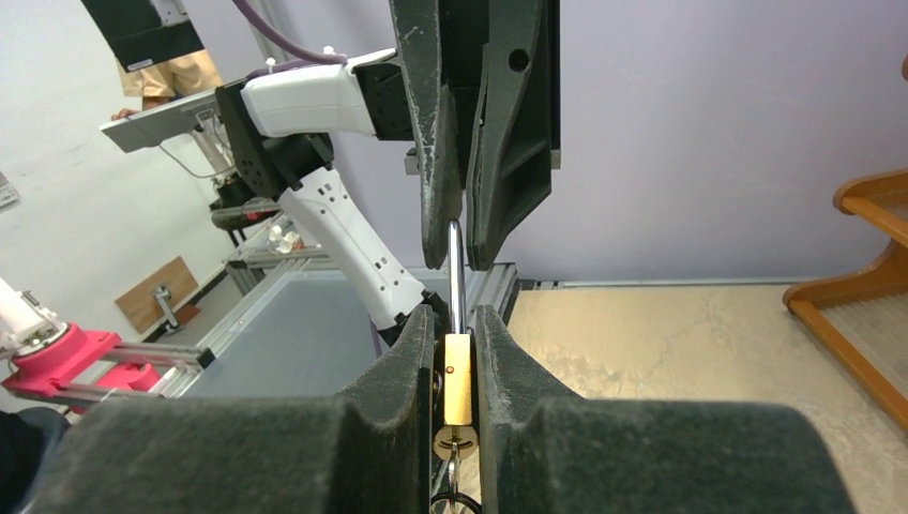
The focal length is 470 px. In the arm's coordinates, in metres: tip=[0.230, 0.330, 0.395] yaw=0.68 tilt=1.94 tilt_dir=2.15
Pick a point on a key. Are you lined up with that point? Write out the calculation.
Key: at (454, 443)
Going straight down, the gripper lands: below the picture
Error right in the picture ≈ -0.003 m
Error up in the picture ≈ -0.044 m (as if seen from straight overhead; perspective puts the point's pixel above the landing spot)
Picture right, in the arm's axes = (cos(yaw), sin(yaw)) = (cos(0.68), sin(0.68)) = (0.778, 0.629)
Picture up, in the arm's axes = (-sin(yaw), cos(yaw)) = (-0.629, 0.778)
Move = error right × picture right + error up × picture up = -0.003 × (0.778, 0.629) + (-0.044) × (-0.629, 0.778) = (0.025, -0.036) m
New position = tip + move = (0.230, 0.330) + (0.025, -0.036) = (0.255, 0.294) m
Distance to move = √(0.025² + (-0.036)²) = 0.044 m
Lined up (within 0.02 m)? 0.044 ≥ 0.02, so no
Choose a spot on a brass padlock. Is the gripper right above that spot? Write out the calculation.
Brass padlock: at (457, 377)
Going straight down, the gripper lands: below the picture
Error right in the picture ≈ 0.001 m
Error up in the picture ≈ -0.032 m (as if seen from straight overhead; perspective puts the point's pixel above the landing spot)
Picture right, in the arm's axes = (cos(yaw), sin(yaw)) = (cos(0.68), sin(0.68)) = (0.778, 0.629)
Picture up, in the arm's axes = (-sin(yaw), cos(yaw)) = (-0.629, 0.778)
Move = error right × picture right + error up × picture up = 0.001 × (0.778, 0.629) + (-0.032) × (-0.629, 0.778) = (0.021, -0.024) m
New position = tip + move = (0.230, 0.330) + (0.021, -0.024) = (0.251, 0.306) m
Distance to move = √(0.021² + (-0.024)²) = 0.032 m
Lined up (within 0.02 m)? 0.032 ≥ 0.02, so no
